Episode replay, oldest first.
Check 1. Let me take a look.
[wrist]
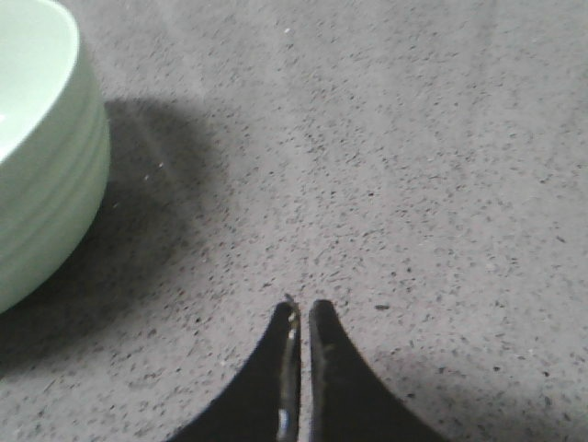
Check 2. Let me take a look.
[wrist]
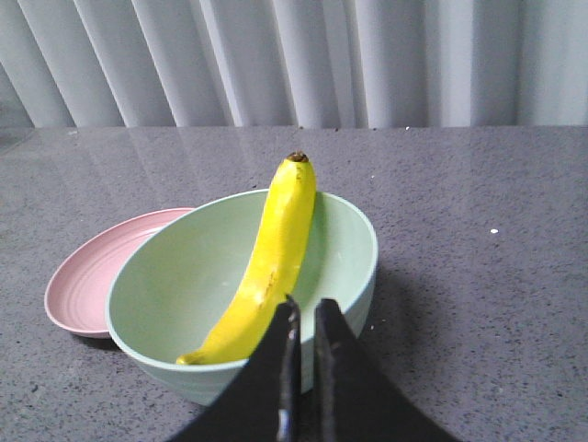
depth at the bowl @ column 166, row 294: 37.5 cm.
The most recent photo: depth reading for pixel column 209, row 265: 40.9 cm.
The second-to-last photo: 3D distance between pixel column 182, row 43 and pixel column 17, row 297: 24.7 cm.
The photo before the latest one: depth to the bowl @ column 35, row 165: 16.2 cm.
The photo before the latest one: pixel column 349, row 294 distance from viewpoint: 20.5 cm.
